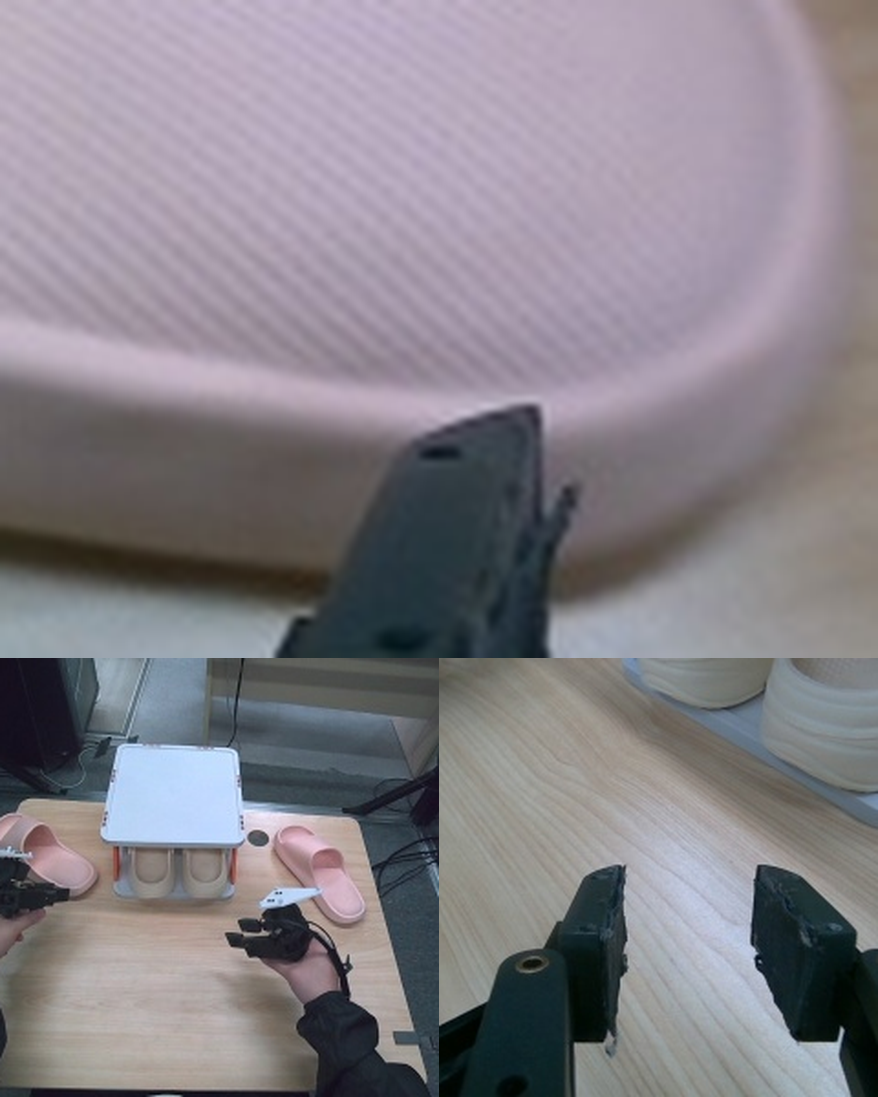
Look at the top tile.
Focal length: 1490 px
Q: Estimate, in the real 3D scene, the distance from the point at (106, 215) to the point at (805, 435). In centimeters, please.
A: Taking depth into account, the point at (106, 215) and the point at (805, 435) are 8.1 centimetres apart.
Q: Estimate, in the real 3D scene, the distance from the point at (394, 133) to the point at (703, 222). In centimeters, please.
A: Taking depth into account, the point at (394, 133) and the point at (703, 222) are 3.1 centimetres apart.
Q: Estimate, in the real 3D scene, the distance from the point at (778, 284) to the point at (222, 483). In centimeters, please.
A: Taking depth into account, the point at (778, 284) and the point at (222, 483) are 5.7 centimetres apart.
